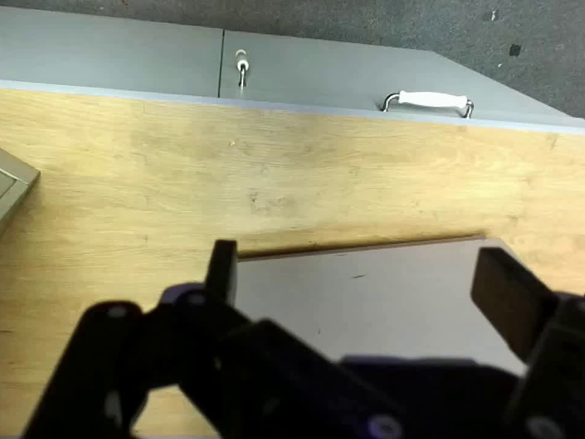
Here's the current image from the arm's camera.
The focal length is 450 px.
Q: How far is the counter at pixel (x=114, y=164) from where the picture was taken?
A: 46.3cm.
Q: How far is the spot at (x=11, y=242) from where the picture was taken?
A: 49.1cm.
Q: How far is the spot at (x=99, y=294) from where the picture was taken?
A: 54.4cm.
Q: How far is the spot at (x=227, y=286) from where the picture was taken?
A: 12.7cm.
